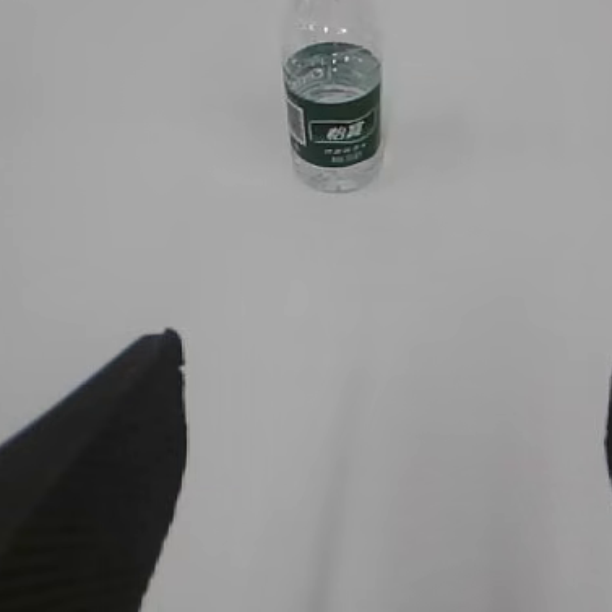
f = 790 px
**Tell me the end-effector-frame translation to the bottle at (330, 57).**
Left by 0.030 meters, then down by 0.045 meters, then forward by 0.347 meters.

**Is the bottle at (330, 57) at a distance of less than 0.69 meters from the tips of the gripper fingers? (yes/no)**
Yes.

